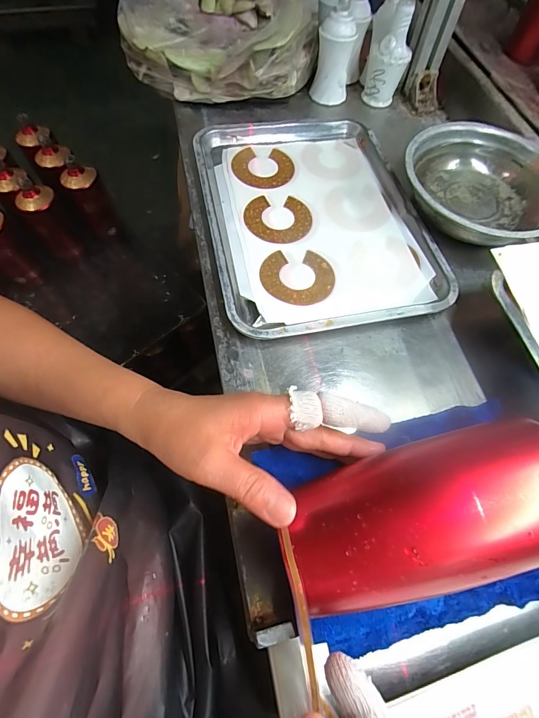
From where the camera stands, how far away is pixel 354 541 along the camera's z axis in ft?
0.630

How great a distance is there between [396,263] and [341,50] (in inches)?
14.12

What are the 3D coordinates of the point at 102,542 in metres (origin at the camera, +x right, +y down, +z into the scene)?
(-0.102, 0.112, 0.218)

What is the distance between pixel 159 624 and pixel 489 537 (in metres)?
0.246

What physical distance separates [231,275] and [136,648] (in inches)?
13.20

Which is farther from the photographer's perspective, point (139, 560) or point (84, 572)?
point (139, 560)

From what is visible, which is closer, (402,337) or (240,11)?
(402,337)

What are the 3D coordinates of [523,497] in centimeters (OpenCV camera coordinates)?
(14.2, 7.7, 19.7)

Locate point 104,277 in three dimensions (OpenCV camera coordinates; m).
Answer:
(-0.405, -0.201, 0.869)

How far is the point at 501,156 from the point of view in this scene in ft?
1.563

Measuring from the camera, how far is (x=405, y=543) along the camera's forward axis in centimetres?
18.7

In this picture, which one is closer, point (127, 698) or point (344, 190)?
point (127, 698)

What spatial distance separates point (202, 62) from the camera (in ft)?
1.619

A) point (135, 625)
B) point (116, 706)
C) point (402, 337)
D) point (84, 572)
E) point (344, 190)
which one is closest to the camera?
point (84, 572)

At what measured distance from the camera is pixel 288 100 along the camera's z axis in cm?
55.8

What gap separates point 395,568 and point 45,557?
0.666ft

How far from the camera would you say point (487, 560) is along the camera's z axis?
0.646 ft

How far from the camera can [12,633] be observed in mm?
177

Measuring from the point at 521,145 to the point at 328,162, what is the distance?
25.0 centimetres

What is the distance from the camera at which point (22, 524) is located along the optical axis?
0.202 metres

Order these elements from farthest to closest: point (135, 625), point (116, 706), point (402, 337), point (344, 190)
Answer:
point (344, 190)
point (402, 337)
point (135, 625)
point (116, 706)

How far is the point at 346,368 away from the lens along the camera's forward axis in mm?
363

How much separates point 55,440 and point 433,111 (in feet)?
2.369
